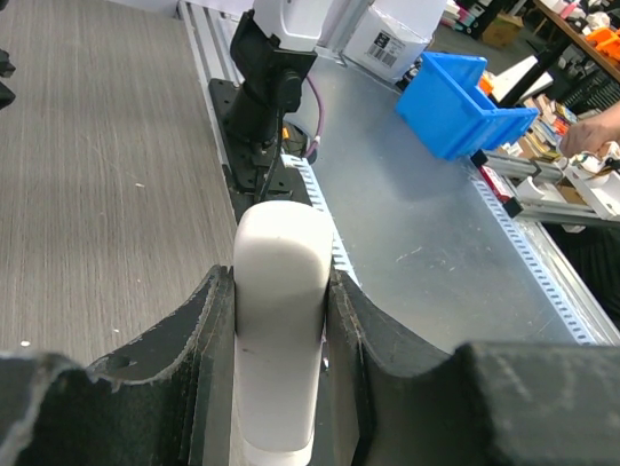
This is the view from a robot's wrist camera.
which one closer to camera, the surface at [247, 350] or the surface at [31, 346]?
the surface at [247, 350]
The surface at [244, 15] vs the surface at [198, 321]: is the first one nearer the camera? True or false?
false
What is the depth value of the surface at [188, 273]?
0.408 metres
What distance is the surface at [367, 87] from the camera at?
0.823 metres
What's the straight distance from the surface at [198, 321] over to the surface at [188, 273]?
0.327 metres
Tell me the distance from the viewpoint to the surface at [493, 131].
0.766 metres
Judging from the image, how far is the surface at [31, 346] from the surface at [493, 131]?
0.728 metres
